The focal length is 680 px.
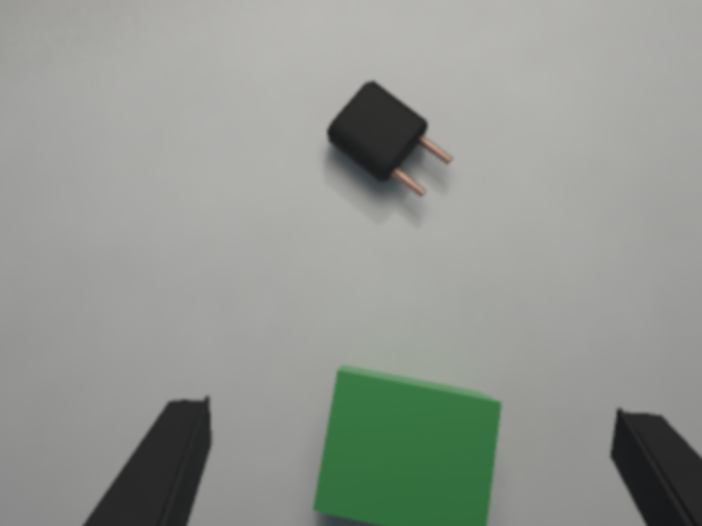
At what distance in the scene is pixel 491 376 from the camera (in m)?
0.301

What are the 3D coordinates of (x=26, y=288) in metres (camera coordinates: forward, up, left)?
(0.308, -0.011, 0.148)

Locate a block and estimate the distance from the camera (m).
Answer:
(409, 454), 0.250 m

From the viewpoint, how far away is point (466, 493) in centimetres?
24.9

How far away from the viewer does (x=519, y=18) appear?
1.041ft

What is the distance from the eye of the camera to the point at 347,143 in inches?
11.52

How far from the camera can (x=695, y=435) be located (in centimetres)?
29.7

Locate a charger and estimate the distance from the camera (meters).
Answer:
[382, 133], 0.290 meters

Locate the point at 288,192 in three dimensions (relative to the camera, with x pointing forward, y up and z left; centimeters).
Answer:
(31.1, 3.3, 2.9)

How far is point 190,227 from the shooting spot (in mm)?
310

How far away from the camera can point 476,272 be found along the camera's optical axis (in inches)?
12.03

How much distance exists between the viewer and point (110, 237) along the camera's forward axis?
12.21 inches
